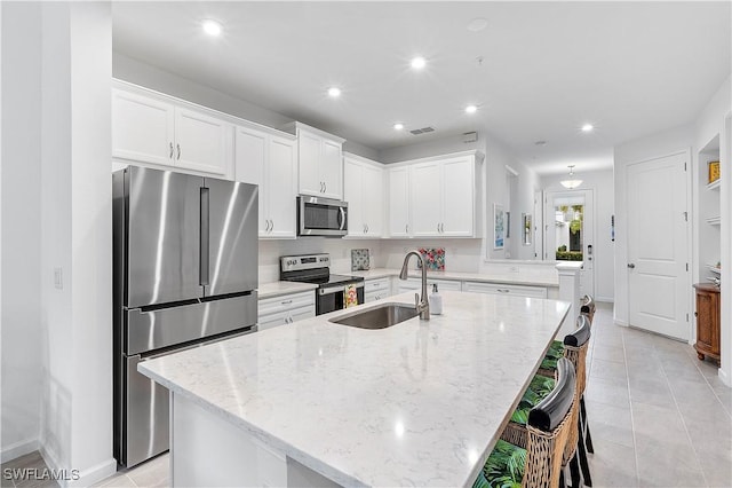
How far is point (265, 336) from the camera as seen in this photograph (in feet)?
5.29

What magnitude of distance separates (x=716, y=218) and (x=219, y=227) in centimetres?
527

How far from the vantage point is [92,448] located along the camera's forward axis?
6.50ft

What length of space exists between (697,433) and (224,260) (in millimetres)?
3497

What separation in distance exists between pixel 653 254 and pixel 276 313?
5.22 metres

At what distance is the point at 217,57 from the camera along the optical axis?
9.13 feet

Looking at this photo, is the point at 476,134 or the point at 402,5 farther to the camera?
the point at 476,134

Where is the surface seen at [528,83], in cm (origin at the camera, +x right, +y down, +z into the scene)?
(149, -147, 325)

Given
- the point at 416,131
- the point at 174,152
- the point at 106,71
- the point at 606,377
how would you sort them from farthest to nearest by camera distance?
1. the point at 416,131
2. the point at 606,377
3. the point at 174,152
4. the point at 106,71

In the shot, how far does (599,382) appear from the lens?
11.0 feet

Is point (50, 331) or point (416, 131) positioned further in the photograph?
point (416, 131)

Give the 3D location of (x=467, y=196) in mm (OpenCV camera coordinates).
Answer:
(1288, -604, 4520)

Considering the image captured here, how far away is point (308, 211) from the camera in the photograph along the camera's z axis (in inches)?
152

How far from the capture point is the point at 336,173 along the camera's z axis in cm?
429

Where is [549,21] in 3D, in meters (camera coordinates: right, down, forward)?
(1.20, -1.46, 2.32)

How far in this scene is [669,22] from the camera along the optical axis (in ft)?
7.71

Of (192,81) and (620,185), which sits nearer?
(192,81)

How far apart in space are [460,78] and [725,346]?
3.49 metres

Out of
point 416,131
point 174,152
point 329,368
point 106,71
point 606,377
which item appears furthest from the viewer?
point 416,131

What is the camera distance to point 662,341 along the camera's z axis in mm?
4637

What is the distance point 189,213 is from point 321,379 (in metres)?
1.72

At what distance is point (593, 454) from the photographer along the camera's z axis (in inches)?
87.7

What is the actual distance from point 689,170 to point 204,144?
226 inches
